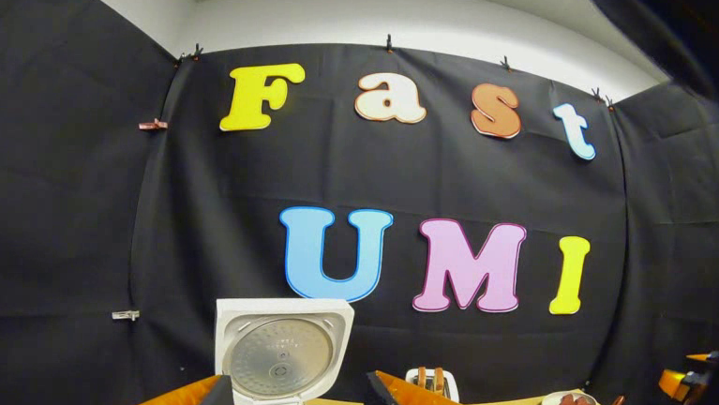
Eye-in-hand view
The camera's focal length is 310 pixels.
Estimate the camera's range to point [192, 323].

77.3 cm

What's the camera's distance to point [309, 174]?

90.7 cm

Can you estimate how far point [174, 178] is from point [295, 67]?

64.8 cm

